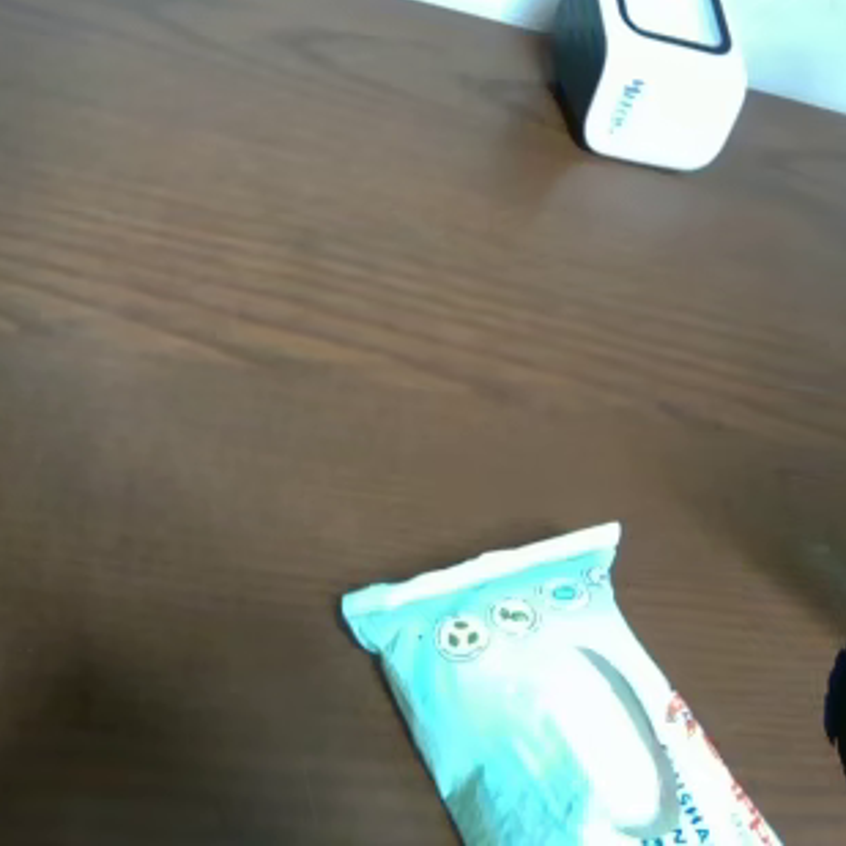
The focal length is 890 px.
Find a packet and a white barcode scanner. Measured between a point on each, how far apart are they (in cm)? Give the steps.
Packet: pixel (570, 754), depth ≈ 20.5 cm
White barcode scanner: pixel (650, 64), depth ≈ 45.6 cm
Gap in the image plane ≈ 25.8 cm
Depth gap = 45.6 - 20.5 = 25.1 cm
Distance = √(gap in the image plane² + depth gap²) = √(25.8² + 25.1²) = 36.0 cm
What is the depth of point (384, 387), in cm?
31.9
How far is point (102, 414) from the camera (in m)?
0.27
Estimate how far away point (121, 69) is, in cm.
41.1
